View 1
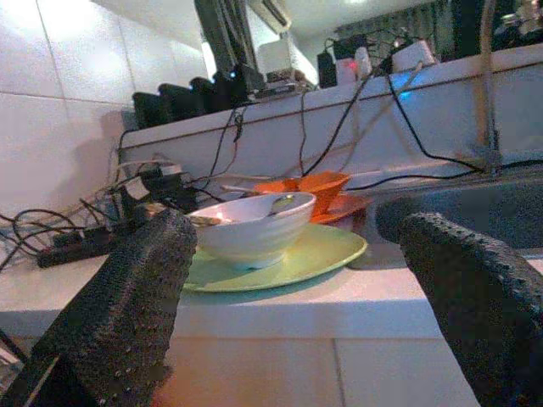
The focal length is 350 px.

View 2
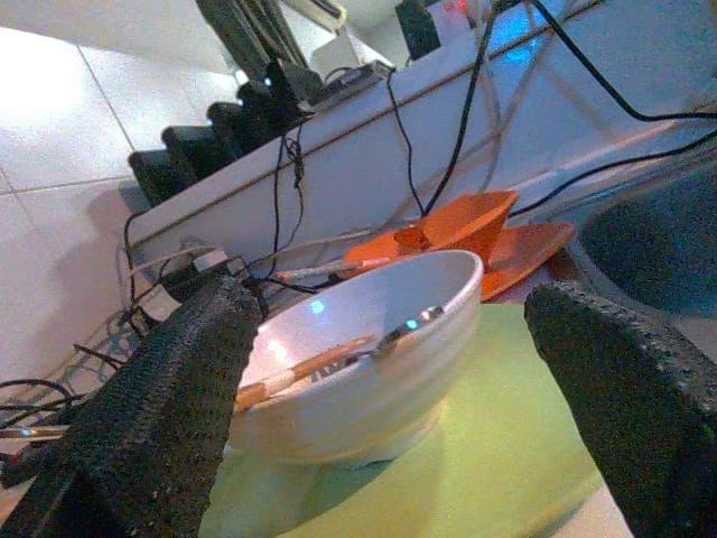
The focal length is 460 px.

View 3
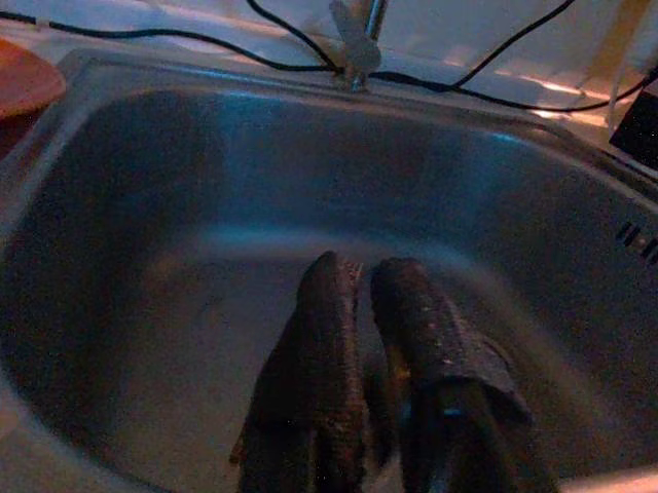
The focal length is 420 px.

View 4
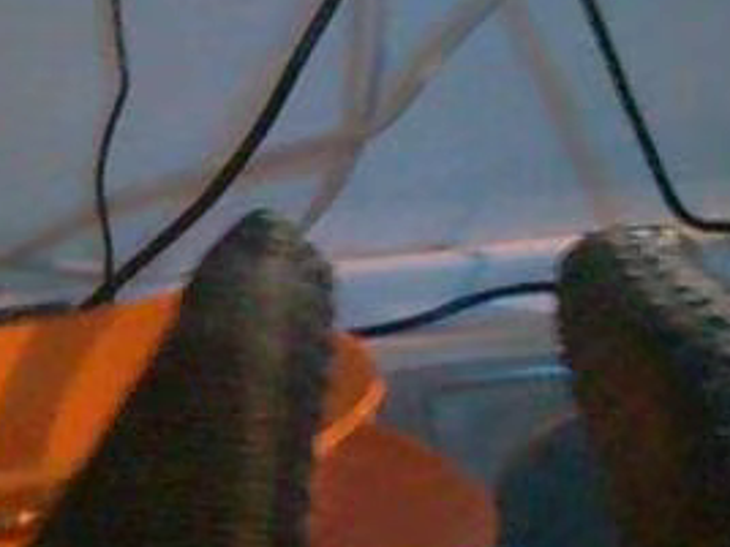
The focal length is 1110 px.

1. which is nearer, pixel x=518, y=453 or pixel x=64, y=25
pixel x=518, y=453
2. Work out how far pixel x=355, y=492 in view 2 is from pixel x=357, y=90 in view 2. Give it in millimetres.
approx. 500mm
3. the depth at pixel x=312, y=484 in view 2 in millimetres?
approx. 208mm
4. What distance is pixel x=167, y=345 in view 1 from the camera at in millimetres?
approx. 81mm
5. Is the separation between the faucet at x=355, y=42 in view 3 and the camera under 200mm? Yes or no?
no
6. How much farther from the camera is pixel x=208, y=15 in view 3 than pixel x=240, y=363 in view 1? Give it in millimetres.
66mm
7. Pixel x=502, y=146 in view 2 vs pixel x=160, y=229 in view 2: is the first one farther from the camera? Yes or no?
no
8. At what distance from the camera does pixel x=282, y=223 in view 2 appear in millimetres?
approx. 693mm
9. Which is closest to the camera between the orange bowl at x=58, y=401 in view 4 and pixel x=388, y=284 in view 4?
the orange bowl at x=58, y=401 in view 4
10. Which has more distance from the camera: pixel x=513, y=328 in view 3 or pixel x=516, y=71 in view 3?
pixel x=516, y=71 in view 3
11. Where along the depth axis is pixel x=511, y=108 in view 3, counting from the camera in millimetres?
approx. 520mm
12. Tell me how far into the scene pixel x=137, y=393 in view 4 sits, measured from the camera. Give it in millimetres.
approx. 76mm
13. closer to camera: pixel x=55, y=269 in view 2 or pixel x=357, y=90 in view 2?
pixel x=357, y=90 in view 2
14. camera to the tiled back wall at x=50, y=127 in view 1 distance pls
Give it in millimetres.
approx. 764mm
